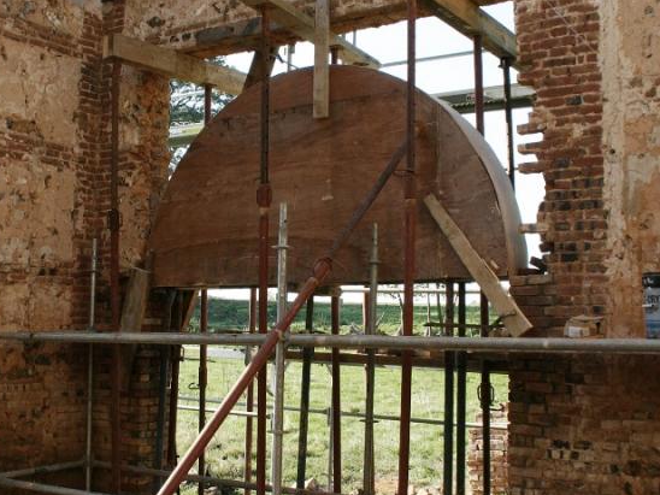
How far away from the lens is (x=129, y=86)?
8.26 metres

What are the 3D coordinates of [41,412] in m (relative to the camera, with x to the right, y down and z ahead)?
(-2.58, 1.48, 7.74)

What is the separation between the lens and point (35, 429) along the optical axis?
7.68 meters

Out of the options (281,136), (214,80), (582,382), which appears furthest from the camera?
(214,80)

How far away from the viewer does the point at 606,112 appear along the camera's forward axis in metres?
5.83

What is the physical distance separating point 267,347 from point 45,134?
3.97 m

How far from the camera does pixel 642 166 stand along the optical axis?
5.68 meters

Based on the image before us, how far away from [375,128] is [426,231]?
94 centimetres

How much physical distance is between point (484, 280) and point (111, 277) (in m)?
3.38

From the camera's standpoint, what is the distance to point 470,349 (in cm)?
480

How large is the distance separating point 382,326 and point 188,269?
17.1 metres

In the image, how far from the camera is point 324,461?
16186 millimetres

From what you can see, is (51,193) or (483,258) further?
(51,193)

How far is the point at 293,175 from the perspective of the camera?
706 cm

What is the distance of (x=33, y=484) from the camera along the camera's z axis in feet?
22.6

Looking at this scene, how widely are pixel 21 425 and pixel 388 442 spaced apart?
1183cm

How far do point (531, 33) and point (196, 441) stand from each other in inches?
143

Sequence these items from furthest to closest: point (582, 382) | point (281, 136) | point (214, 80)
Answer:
point (214, 80) > point (281, 136) > point (582, 382)

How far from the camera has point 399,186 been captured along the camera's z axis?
6.50m

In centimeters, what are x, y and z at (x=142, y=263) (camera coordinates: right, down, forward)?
(-175, 15, 808)

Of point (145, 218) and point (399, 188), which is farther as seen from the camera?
point (145, 218)

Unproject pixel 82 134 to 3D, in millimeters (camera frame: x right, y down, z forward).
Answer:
(-2336, -1069, 8171)

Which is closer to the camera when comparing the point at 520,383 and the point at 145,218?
the point at 520,383
